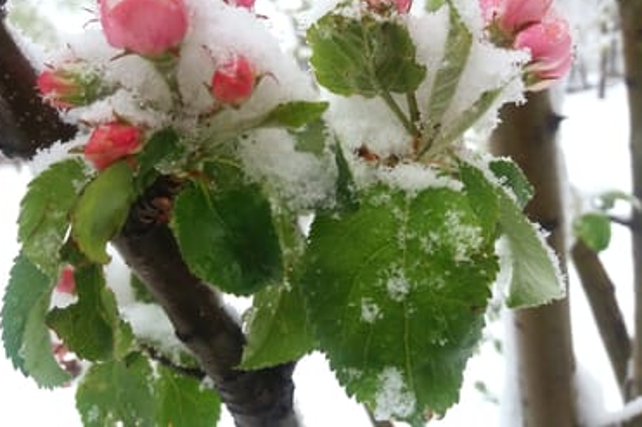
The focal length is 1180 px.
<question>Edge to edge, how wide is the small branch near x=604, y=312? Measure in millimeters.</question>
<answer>Roughly 17 mm.</answer>
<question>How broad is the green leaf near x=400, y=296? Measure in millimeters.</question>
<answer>Roughly 36 mm.</answer>
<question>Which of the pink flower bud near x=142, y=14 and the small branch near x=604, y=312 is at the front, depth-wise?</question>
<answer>The pink flower bud.</answer>
